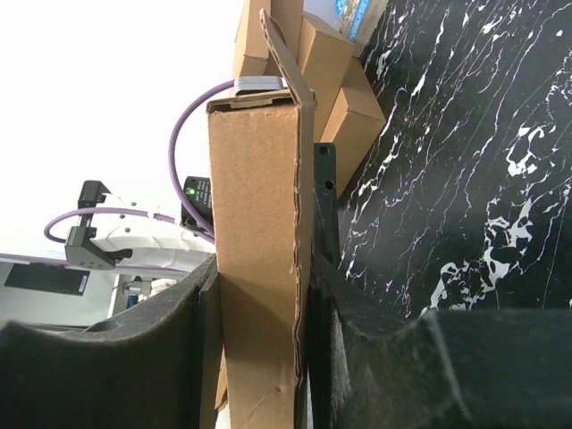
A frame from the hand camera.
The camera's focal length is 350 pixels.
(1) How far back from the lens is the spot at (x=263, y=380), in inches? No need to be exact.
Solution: 5
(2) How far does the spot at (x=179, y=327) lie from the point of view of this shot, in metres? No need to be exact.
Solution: 0.07
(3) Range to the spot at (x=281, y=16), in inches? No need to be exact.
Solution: 20
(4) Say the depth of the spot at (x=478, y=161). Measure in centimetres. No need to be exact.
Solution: 32
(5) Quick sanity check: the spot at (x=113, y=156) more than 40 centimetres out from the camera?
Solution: Yes
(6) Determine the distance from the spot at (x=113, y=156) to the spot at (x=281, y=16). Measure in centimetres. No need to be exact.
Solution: 54
